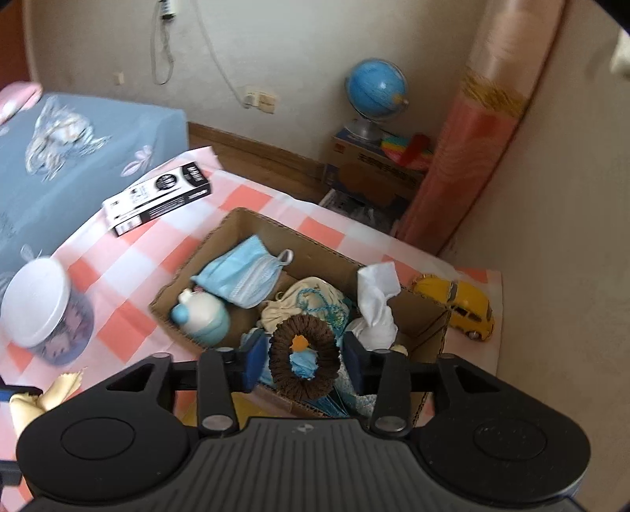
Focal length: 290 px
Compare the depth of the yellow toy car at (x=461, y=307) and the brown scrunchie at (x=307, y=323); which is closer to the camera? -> the brown scrunchie
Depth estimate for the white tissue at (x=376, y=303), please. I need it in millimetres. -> 237 mm
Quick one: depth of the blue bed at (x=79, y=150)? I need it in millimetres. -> 554 mm
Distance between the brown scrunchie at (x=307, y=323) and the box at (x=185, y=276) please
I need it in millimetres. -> 146 mm
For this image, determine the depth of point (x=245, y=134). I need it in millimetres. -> 1312 mm
